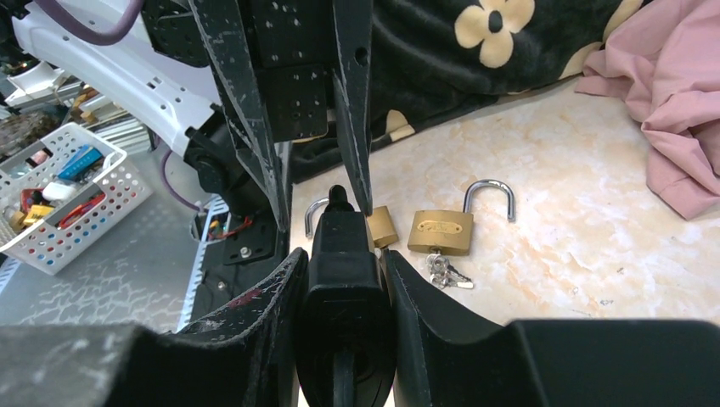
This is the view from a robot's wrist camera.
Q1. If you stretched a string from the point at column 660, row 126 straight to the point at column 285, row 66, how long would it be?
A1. 0.389 m

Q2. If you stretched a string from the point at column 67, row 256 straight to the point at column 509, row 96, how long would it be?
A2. 0.715 m

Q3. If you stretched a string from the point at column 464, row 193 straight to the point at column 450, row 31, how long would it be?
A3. 0.206 m

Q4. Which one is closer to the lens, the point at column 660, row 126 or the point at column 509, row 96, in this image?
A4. the point at column 660, row 126

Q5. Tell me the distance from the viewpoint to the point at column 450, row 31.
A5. 0.462 m

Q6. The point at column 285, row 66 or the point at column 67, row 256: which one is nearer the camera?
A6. the point at column 285, row 66

